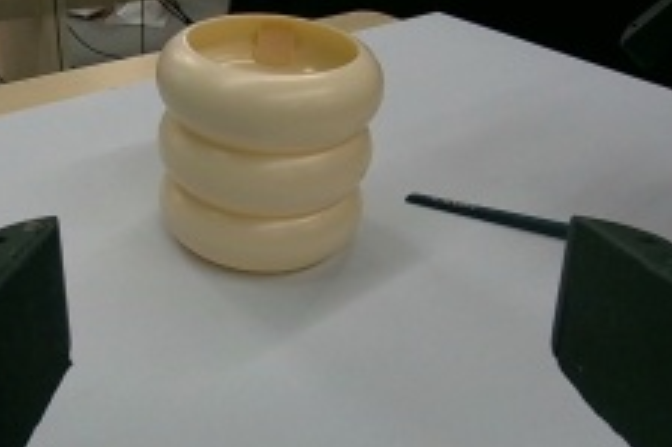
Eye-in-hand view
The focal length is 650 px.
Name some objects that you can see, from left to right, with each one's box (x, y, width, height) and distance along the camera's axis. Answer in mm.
- cream ribbed cup: [156, 15, 228, 258]; 271 mm
- dark thin stick: [405, 192, 162, 48]; 375 mm

